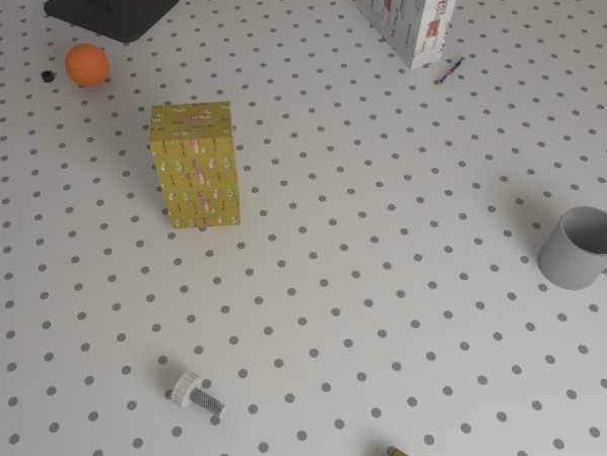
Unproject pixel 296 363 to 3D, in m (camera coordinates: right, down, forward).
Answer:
(-0.008, 0.160, 0.689)

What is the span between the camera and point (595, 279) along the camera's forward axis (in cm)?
76.8

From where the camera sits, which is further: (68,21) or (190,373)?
(68,21)

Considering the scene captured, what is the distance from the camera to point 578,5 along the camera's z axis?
3.652 ft

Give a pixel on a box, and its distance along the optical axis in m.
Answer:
(196,164), 0.693 m

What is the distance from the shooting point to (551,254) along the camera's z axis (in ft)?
2.433

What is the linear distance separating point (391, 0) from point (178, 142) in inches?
20.25

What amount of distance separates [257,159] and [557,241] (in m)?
0.422

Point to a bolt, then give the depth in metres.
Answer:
(196,395), 0.637 metres

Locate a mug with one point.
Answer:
(588,236)

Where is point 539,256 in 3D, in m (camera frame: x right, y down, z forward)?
(0.305, 0.037, 0.776)

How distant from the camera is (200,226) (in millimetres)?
798

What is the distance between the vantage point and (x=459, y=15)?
1.090 meters

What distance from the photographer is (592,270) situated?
72.0cm

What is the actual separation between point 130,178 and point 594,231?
2.076ft

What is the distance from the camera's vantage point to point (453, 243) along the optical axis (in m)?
0.795

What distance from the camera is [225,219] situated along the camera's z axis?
79.0cm

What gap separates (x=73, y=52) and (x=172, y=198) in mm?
361
